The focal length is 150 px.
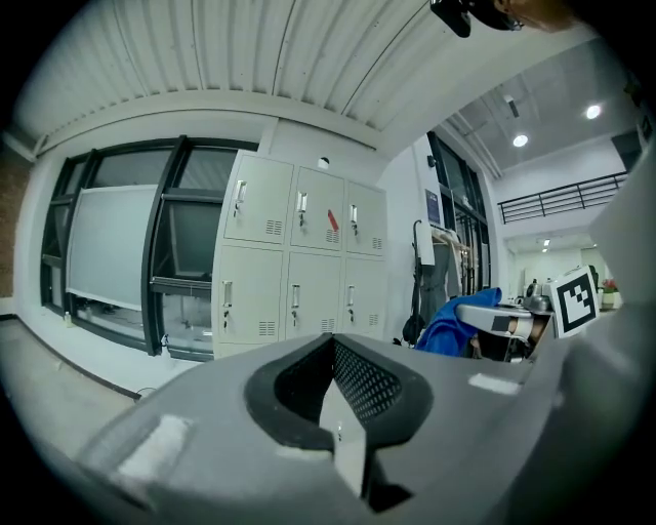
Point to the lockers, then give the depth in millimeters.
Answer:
[298,267], 687 millimeters

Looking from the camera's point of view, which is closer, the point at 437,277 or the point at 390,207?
the point at 437,277

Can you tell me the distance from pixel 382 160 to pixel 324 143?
2.353 feet

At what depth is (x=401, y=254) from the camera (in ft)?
4.990

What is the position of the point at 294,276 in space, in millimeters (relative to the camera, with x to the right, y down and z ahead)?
(-157, 70, 677)

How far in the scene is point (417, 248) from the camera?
51.05 inches

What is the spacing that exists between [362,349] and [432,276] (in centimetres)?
164.1

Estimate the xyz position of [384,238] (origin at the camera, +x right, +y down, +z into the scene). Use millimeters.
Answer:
(335, -136, 909)

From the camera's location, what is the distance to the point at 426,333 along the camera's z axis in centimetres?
18.9

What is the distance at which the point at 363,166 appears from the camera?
57.13 inches

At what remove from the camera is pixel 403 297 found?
1493 millimetres

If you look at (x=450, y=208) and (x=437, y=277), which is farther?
(x=450, y=208)

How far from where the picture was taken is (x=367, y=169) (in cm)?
146.7

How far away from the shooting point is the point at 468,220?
9.689 feet

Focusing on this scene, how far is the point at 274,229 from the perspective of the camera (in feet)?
2.132

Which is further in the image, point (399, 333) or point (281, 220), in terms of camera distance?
point (399, 333)

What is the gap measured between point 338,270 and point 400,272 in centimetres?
99.7

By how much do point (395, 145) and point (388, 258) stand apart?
1254 millimetres
